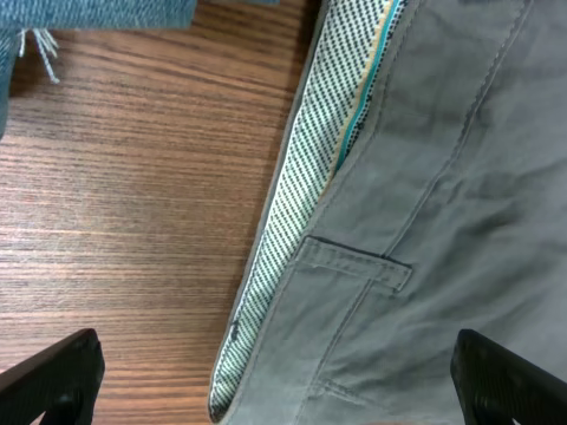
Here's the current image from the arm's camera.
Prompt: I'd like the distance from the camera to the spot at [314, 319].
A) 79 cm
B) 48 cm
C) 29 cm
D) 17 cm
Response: D

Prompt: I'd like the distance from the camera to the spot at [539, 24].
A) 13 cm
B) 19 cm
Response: A

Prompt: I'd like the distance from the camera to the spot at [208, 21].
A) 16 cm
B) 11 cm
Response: B

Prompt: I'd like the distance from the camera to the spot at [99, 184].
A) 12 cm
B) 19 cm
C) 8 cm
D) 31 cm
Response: A

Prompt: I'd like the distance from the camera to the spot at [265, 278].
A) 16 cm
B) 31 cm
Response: A

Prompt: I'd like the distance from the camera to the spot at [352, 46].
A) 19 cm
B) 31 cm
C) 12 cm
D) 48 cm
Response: C

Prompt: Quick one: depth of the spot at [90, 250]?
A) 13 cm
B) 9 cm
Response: A

